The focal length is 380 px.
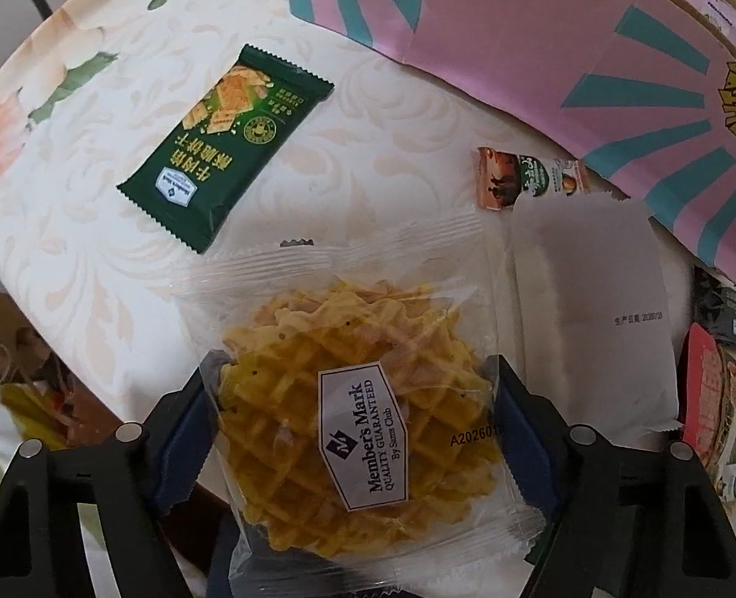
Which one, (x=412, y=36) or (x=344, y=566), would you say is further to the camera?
(x=412, y=36)

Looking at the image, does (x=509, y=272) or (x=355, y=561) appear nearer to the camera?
(x=355, y=561)

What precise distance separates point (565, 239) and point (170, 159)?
0.511 ft

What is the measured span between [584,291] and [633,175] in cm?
8.9

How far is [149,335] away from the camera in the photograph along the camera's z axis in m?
0.125

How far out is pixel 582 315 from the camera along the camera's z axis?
0.107 meters

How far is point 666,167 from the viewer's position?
12.8cm

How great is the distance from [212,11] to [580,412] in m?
0.279

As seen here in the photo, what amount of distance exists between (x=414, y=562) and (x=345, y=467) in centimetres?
5.5

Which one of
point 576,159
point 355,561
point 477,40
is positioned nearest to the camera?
point 355,561

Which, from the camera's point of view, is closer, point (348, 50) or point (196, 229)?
point (196, 229)

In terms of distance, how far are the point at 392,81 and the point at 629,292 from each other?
141 mm

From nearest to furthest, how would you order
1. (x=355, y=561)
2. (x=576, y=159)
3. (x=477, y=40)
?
(x=355, y=561)
(x=477, y=40)
(x=576, y=159)

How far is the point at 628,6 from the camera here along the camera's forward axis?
7.6 centimetres

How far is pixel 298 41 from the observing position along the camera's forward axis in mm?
165

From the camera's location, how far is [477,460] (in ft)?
0.325

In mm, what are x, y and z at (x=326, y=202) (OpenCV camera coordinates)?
(-16, -38, 143)

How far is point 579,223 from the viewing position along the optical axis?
0.115 m

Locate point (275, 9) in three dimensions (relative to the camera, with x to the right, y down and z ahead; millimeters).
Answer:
(-55, -171, 172)

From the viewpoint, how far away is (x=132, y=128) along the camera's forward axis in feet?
0.480

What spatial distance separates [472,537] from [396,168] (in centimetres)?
14.6

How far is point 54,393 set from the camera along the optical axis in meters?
0.518

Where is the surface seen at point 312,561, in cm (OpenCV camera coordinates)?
(-1.5, 7.6, 8.9)
